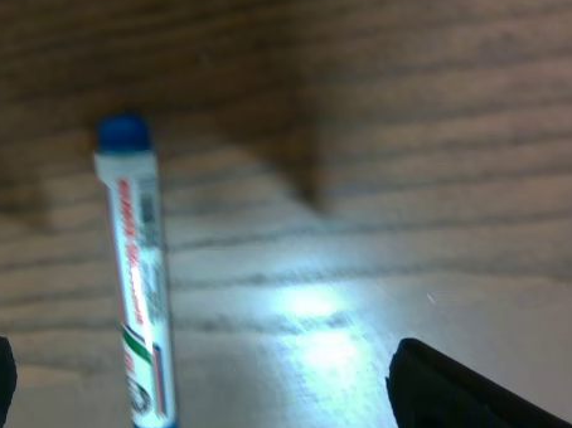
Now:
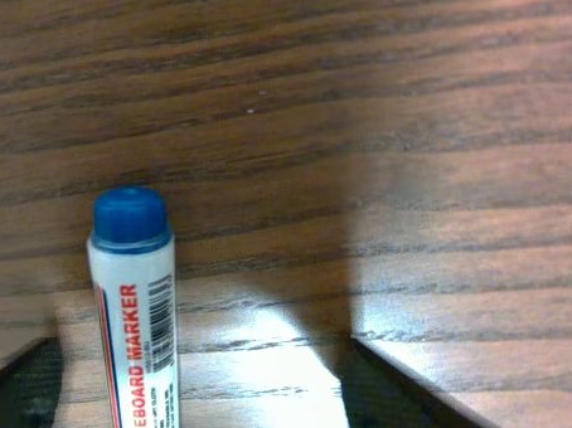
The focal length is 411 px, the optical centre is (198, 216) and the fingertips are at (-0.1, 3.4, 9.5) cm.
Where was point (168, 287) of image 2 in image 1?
[153, 186]
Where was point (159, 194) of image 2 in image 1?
[143, 120]
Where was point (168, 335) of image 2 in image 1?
[153, 221]
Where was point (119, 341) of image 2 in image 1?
[119, 224]
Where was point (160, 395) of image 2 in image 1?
[150, 268]
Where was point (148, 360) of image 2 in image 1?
[141, 240]
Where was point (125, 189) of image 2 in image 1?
[120, 117]
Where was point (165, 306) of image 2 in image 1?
[151, 200]
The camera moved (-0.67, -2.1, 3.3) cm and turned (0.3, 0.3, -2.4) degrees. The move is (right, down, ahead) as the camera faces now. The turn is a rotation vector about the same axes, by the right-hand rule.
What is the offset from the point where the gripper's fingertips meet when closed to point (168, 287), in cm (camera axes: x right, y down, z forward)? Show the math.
Match in image 1: (153, 186)
Lens distortion: small
With the camera's turn undone = (153, 186) rotated by (-0.3, -0.3, 2.4) degrees = (152, 186)
Disparity in y = 186 − 287 = -101 px
Pixels from centre = 186 − 216 = -30 px
Depth = (focal length × move down − pixels from centre × move ahead) ÷ disparity = (411 × (-2.1) − (-30) × 3.3) ÷ (-101) = (-863.1 − (-99)) ÷ (-101) = -764.1 ÷ (-101) = 7.6 cm
Right of the camera = (x − centre x) × depth ÷ focal length = (168 − 198) × 7.6 ÷ 411 = -0.6 cm
Down from the camera = (y − centre y) × depth ÷ focal length = (287 − 216) × 7.6 ÷ 411 = 1.3 cm
Offset = (right, down, depth) − fingertips = (-0.6, 1.3, 7.6) − (-0.1, 3.4, 9.5) = (-0.5, -2.1, -1.9) cm
Between the fingers? no
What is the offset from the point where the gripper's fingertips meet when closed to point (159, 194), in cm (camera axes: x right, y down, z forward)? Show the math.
Match in image 1: (143, 120)
Lens distortion: small
With the camera's turn undone = (143, 120) rotated by (-0.3, -0.3, 2.4) degrees = (145, 120)
Disparity in y = 120 − 194 = -74 px
Pixels from centre = 120 − 216 = -96 px
Depth = (focal length × move down − pixels from centre × move ahead) ÷ disparity = (411 × (-2.1) − (-96) × 3.3) ÷ (-74) = (-863.1 − (-316.8)) ÷ (-74) = -546.3 ÷ (-74) = 7.4 cm
Right of the camera = (x − centre x) × depth ÷ focal length = (159 − 198) × 7.4 ÷ 411 = -0.7 cm
Down from the camera = (y − centre y) × depth ÷ focal length = (194 − 216) × 7.4 ÷ 411 = -0.4 cm
Offset = (right, down, depth) − fingertips = (-0.7, -0.4, 7.4) − (-0.1, 3.4, 9.5) = (-0.6, -3.8, -2.1) cm
Between the fingers? no
